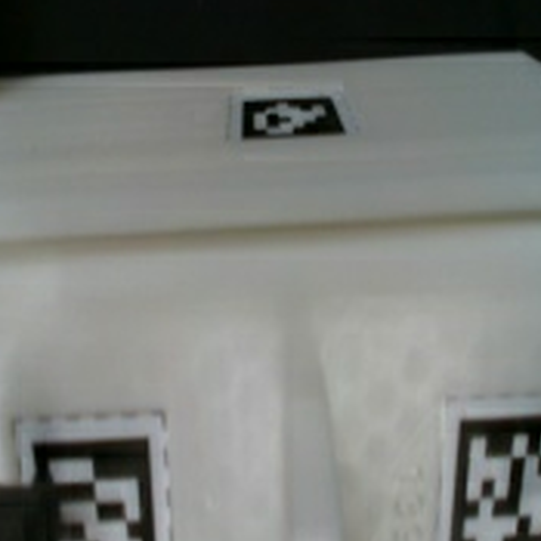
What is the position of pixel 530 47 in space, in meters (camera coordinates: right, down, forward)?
(0.068, -0.033, 0.128)

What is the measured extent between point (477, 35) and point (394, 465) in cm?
7.4

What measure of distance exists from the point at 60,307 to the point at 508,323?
7.4 cm

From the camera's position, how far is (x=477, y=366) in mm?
84

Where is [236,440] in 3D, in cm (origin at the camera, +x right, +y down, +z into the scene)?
(-0.6, 1.7, 8.6)

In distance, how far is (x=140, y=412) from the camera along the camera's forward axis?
0.268 feet

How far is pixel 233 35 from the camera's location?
0.12 meters

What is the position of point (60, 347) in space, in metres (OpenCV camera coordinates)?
(-0.034, 0.007, 0.081)

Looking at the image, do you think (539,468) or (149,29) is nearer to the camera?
(539,468)

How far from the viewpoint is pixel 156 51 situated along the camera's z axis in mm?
123

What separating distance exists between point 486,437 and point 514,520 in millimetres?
12

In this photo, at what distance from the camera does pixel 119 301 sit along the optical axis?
0.08 meters

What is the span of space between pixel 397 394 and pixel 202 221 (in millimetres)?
37

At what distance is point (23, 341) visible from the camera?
0.08 meters

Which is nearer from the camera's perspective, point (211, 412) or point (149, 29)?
point (211, 412)

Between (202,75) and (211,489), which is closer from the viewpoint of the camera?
(211,489)

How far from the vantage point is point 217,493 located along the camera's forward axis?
0.09 metres

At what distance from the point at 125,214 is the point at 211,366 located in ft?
0.07

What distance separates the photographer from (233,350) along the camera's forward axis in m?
0.08

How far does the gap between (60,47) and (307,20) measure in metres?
0.06

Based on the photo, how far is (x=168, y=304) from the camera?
3.16 inches
